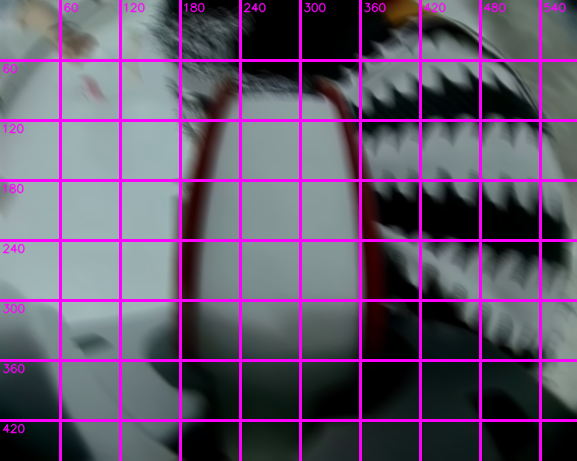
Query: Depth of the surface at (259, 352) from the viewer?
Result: 54 mm
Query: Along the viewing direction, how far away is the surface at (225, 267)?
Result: 60 mm
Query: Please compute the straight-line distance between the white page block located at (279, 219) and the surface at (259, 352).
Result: 53 mm
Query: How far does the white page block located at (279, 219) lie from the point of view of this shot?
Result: 66 mm
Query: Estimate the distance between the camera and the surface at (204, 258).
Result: 60 mm
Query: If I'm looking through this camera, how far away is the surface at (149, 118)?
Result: 452 mm
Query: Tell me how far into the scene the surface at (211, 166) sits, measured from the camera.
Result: 70 mm
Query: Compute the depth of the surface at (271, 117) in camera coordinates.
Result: 79 mm
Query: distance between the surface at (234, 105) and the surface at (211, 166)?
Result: 47 mm
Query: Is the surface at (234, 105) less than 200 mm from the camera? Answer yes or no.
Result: yes
